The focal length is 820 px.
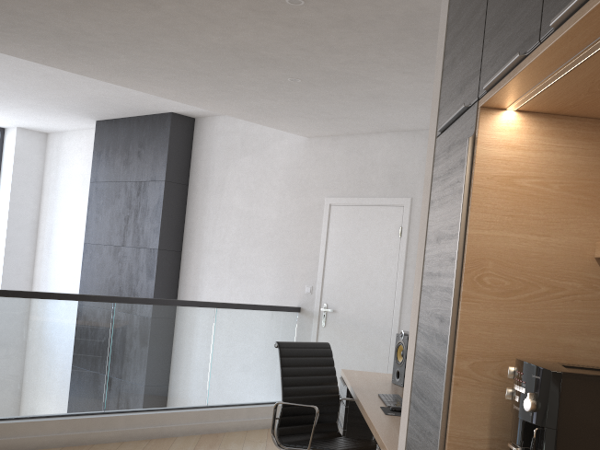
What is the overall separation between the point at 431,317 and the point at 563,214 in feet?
1.85

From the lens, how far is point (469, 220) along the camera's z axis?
213 centimetres

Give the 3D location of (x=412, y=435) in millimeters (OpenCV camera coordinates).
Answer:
(364, 681, 2605)

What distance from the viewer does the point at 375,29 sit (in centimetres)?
430

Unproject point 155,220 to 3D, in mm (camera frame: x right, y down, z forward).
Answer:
(-1562, -47, 8807)

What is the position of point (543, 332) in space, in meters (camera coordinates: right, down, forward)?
(0.63, 0.28, 2.11)

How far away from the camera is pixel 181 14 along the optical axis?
4.36m

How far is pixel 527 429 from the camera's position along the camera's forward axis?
184cm

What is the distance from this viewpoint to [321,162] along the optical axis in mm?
7627

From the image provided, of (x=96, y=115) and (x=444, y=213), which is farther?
(x=96, y=115)

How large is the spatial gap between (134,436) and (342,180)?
2.89m

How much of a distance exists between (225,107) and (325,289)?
189 centimetres

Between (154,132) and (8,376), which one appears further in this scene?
(154,132)

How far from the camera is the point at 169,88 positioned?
245 inches

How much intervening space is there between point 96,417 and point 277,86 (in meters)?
2.75

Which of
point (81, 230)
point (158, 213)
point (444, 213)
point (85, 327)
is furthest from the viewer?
point (81, 230)

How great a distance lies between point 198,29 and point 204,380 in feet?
10.7

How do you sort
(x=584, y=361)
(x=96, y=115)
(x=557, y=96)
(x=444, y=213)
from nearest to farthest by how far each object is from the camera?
(x=557, y=96), (x=584, y=361), (x=444, y=213), (x=96, y=115)

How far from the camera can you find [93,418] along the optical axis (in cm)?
596

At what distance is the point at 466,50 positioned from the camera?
241cm

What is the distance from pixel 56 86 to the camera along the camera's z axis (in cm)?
804

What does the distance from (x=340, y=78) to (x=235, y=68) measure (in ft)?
2.28

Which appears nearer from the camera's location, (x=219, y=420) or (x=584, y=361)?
(x=584, y=361)
